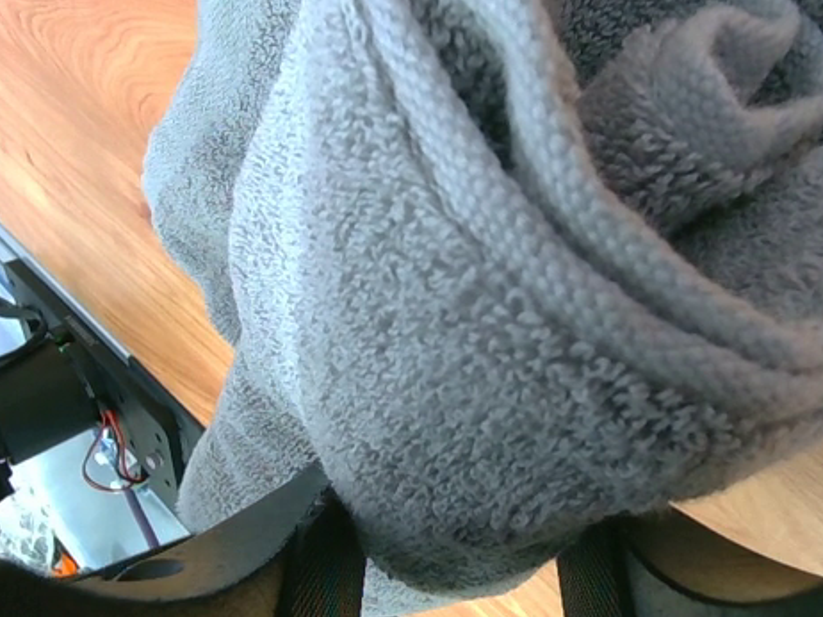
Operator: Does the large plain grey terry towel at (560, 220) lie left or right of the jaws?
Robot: right
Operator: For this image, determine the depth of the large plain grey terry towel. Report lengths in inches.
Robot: 3 in
